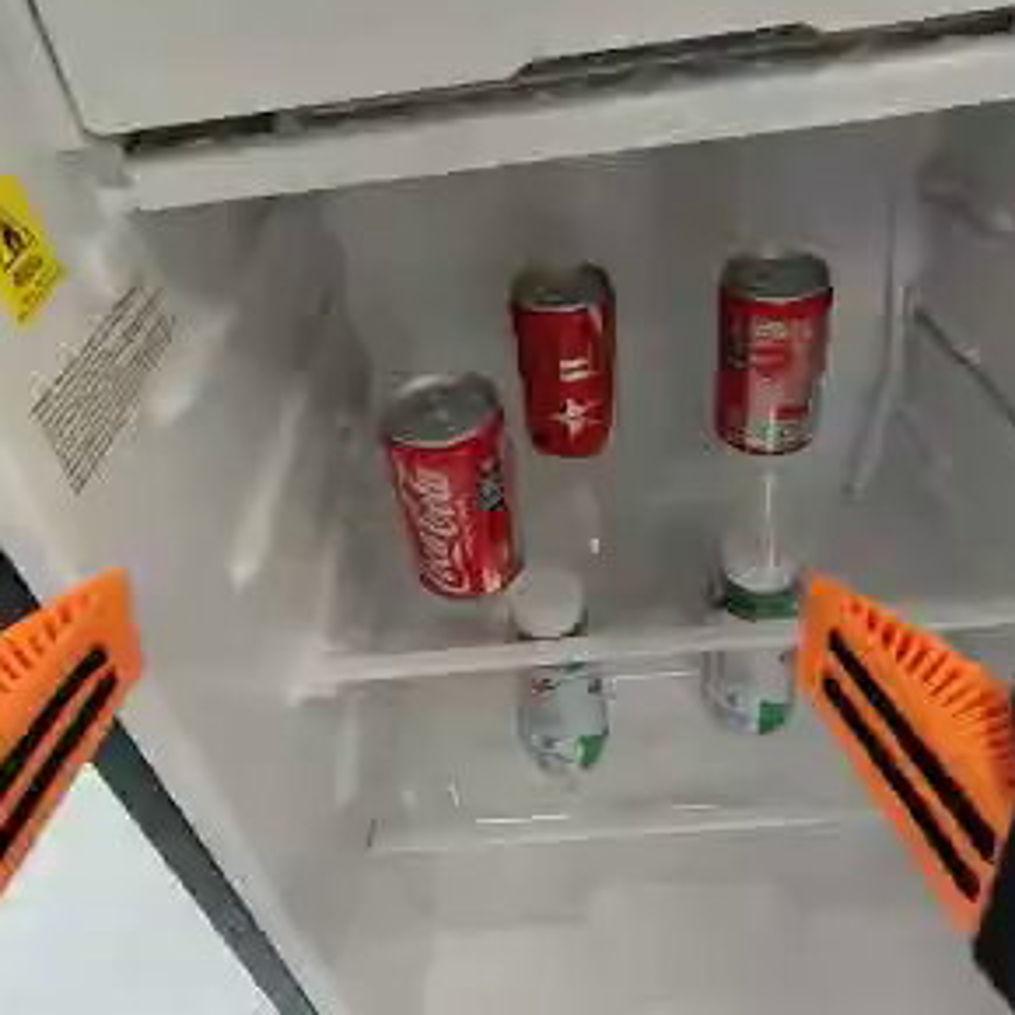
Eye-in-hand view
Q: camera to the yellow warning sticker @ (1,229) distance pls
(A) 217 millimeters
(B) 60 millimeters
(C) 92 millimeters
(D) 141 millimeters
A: A
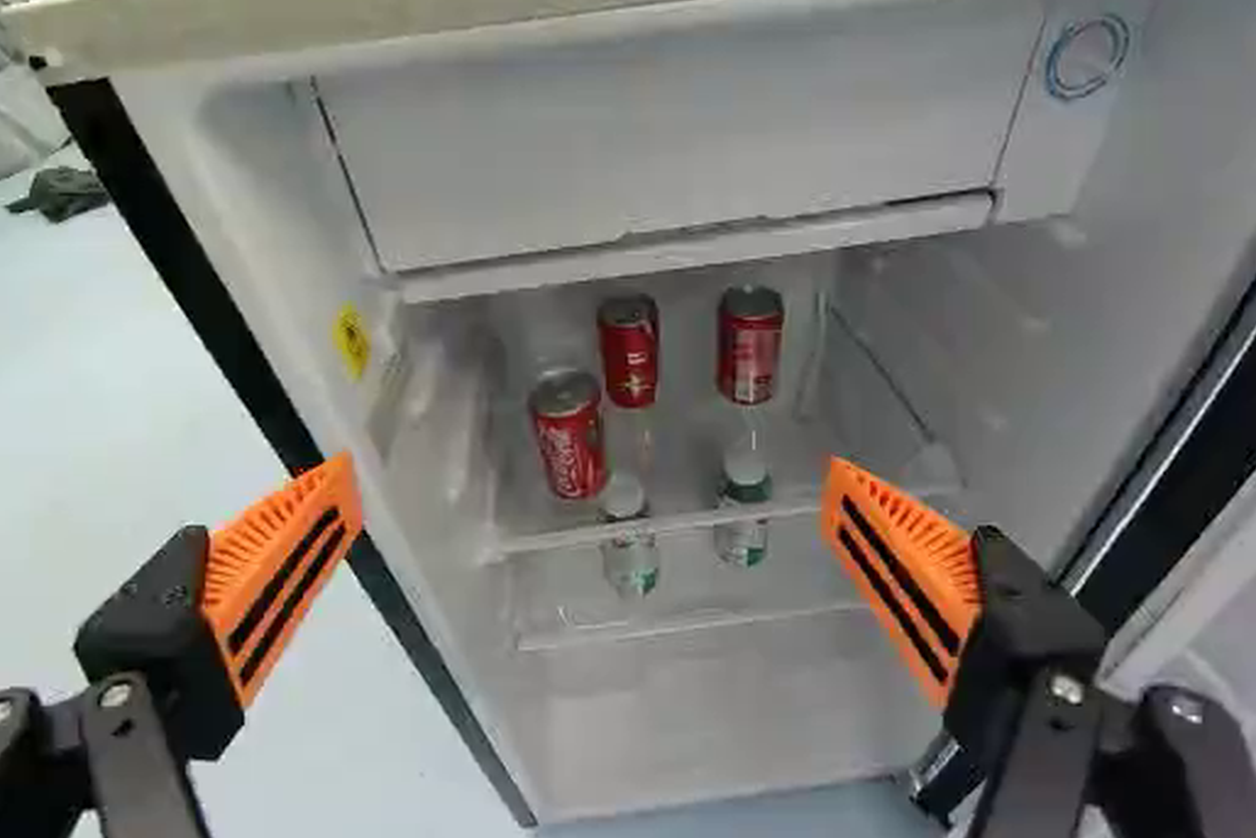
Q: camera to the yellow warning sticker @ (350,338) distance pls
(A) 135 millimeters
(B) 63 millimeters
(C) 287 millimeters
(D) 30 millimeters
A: C
